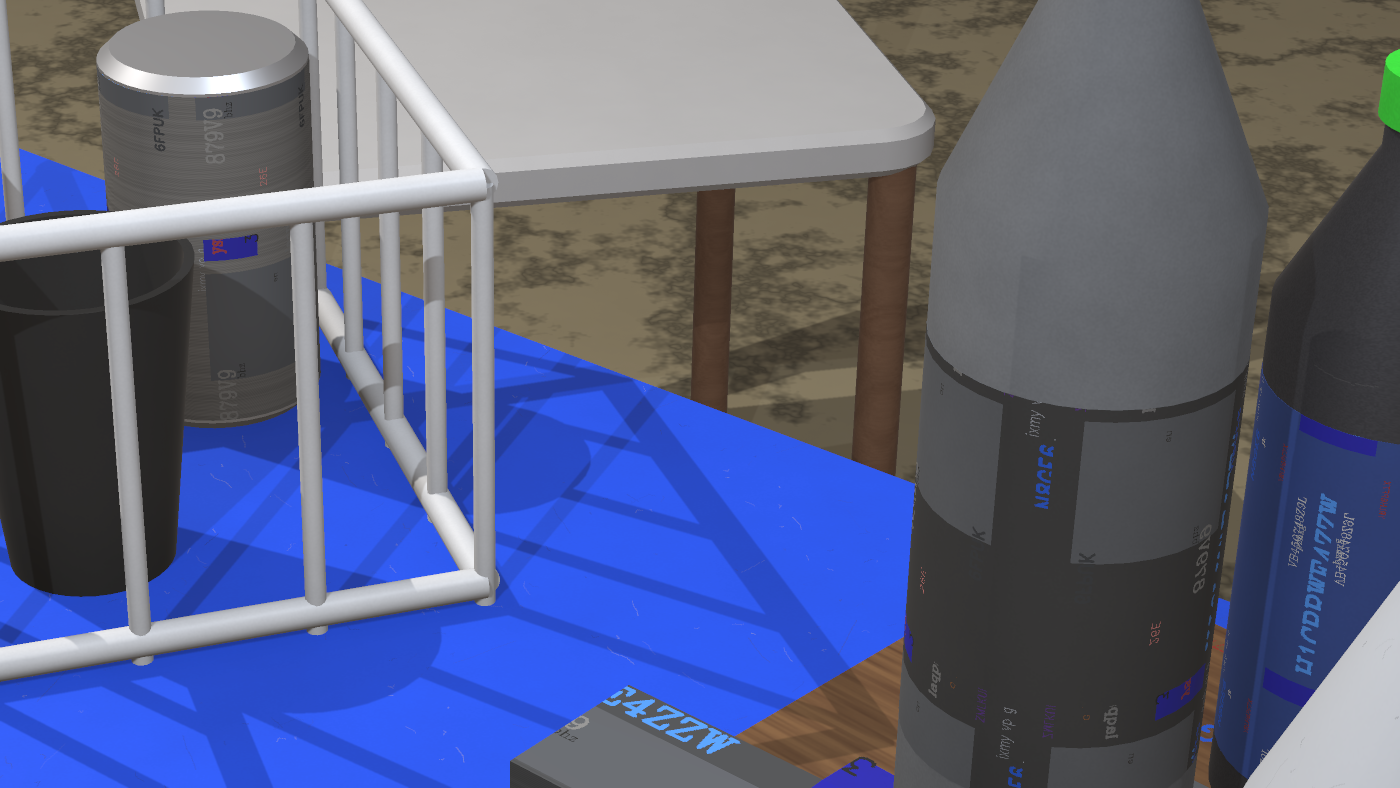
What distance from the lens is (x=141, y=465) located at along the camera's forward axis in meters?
0.837

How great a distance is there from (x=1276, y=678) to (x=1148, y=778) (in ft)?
0.183

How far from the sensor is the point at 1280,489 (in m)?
0.724

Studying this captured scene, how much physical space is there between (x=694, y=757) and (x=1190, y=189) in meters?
0.193

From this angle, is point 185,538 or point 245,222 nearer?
point 245,222

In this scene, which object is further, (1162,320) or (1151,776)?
(1151,776)

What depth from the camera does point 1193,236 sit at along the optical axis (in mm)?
640

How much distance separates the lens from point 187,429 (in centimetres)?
94.4

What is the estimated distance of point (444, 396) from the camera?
877 millimetres

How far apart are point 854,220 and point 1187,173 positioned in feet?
6.710

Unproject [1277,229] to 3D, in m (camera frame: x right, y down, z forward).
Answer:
(0.534, -0.152, 2.689)

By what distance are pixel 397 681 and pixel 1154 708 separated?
229mm

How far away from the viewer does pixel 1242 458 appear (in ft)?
7.545

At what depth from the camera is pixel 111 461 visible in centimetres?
83.0

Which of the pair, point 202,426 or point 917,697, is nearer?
point 917,697

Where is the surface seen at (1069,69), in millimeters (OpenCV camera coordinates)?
(81, -71, 637)

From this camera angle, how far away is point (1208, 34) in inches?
25.42
